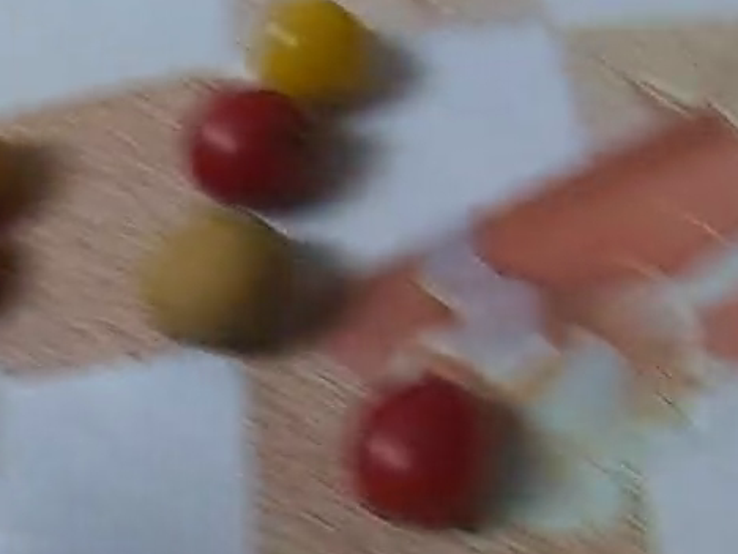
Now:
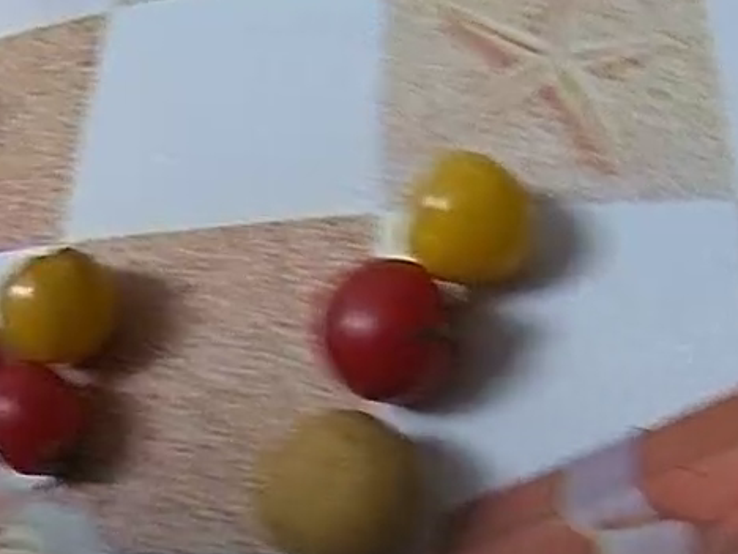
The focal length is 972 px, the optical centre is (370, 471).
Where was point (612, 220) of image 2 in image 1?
[440, 47]
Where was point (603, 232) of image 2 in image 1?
[432, 57]
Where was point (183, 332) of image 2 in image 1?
[64, 182]
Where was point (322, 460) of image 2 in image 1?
[199, 243]
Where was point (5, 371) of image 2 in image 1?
out of view
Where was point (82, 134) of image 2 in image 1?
out of view
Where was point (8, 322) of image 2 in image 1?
out of view
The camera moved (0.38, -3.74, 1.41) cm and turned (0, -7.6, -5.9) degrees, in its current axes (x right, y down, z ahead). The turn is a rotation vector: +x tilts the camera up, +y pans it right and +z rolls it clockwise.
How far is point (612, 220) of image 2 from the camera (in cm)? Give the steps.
In image 1: (440, 47)
Lens distortion: too large to triangulate
Depth ≈ 16.6 cm
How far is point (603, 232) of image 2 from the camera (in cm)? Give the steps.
In image 1: (432, 57)
Lens distortion: too large to triangulate
Depth ≈ 16.6 cm
